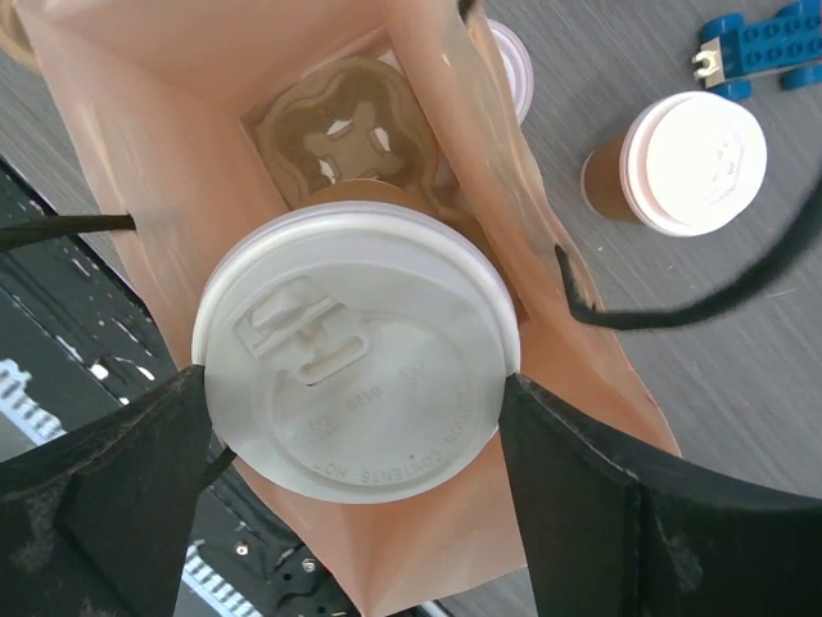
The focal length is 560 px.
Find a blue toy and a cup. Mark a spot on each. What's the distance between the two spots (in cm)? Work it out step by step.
Blue toy: pixel (784, 45), depth ≈ 39.4 cm
Cup: pixel (674, 176), depth ≈ 34.1 cm
Offset across the image ≈ 15.4 cm
Depth offset = 39.4 - 34.1 = 5.3 cm
Straight-line distance = √(offset across the image² + depth offset²) = √(15.4² + 5.3²) = 16.3 cm
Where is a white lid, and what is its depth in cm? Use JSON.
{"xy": [356, 346], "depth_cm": 13.7}
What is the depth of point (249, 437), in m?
0.15
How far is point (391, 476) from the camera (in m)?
0.15
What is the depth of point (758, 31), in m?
0.39
